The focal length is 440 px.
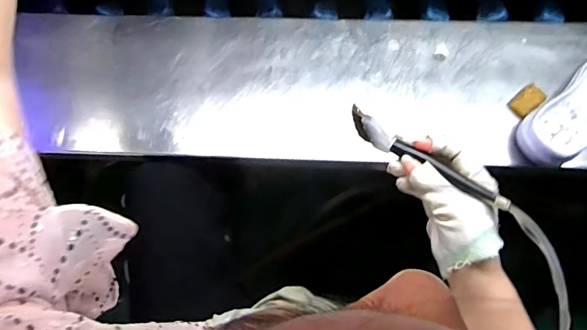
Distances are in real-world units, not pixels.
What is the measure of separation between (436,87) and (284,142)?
0.802 feet

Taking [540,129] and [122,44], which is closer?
[540,129]

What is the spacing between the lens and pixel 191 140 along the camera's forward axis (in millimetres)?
670

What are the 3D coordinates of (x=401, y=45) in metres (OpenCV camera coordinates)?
(0.169, -0.187, 0.695)

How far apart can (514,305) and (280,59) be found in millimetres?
471

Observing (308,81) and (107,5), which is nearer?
(308,81)

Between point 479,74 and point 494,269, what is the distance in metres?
0.38

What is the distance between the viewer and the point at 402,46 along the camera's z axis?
0.69m

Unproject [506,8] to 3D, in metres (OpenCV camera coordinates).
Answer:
(0.358, -0.263, 0.747)

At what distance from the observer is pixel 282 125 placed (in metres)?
0.67

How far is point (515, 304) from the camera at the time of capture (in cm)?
38.4

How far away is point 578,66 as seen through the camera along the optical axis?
2.200ft

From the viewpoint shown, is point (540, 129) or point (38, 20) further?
point (38, 20)

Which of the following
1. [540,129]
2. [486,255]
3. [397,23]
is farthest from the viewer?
[397,23]

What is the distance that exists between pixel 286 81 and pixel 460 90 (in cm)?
26.5

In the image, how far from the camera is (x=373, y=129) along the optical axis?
42.5cm

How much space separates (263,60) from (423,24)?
0.26 m

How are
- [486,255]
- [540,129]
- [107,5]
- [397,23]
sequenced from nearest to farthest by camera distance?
[486,255]
[540,129]
[397,23]
[107,5]

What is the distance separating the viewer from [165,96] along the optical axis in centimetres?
68.3

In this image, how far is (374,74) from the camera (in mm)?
682

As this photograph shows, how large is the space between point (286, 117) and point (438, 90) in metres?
0.23

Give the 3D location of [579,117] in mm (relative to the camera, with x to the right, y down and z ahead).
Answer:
(408, -68, 632)

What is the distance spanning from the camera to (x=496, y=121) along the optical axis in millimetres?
661
